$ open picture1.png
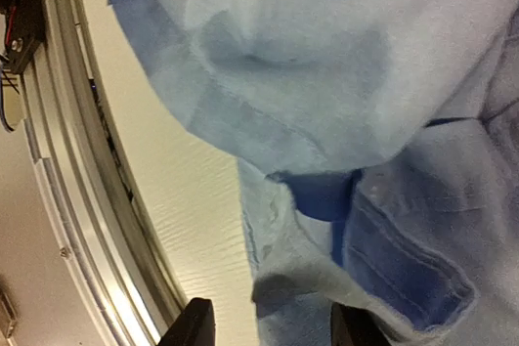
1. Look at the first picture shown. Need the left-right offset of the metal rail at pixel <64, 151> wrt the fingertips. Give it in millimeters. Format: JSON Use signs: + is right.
{"right_mm": -165}
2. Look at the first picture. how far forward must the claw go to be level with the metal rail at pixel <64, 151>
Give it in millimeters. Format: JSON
{"estimate_mm": 150}
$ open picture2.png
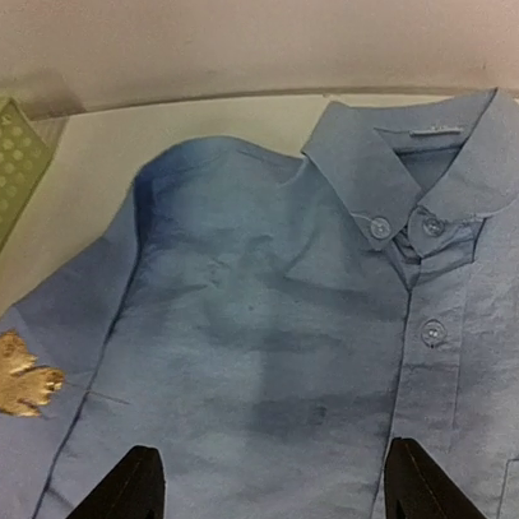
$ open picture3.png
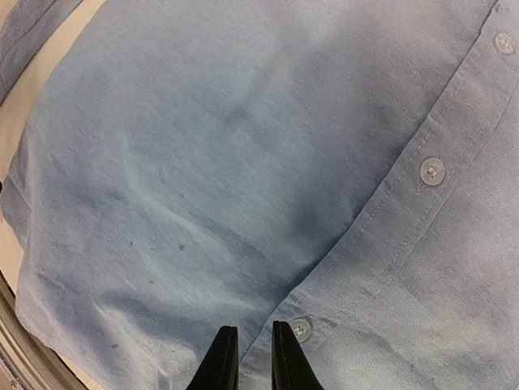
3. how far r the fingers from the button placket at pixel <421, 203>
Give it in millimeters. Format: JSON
{"estimate_mm": 87}
